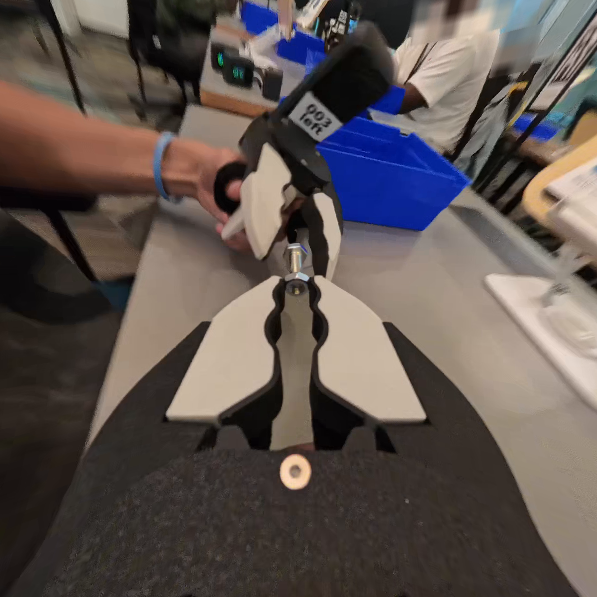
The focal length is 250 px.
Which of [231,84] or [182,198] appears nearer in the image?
[182,198]

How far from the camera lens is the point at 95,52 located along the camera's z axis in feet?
9.376

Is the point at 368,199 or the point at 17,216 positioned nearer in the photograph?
the point at 368,199

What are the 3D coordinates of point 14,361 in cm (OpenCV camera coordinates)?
(-21.5, 4.8, 19.0)

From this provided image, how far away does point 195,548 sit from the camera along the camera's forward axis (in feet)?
0.132

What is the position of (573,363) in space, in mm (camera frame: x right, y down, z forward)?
(353, 83, 321)

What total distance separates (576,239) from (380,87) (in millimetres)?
290

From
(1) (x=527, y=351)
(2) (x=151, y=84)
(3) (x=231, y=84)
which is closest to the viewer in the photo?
(1) (x=527, y=351)

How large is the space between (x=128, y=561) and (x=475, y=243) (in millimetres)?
609

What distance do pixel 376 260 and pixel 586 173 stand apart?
0.262 metres

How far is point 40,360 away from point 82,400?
46 millimetres

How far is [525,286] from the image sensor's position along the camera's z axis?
1.378 ft

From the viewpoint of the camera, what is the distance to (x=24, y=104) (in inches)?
9.15

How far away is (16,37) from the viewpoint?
2.503 m

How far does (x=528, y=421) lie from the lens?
0.250 metres

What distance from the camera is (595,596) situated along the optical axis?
0.170m

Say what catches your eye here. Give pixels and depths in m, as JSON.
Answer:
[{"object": "white tray", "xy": [533, 310], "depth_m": 0.381}, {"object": "silver bolt", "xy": [294, 263], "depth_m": 0.147}, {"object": "grey table", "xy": [404, 290], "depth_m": 0.341}]

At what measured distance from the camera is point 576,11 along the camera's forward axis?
384.8 cm
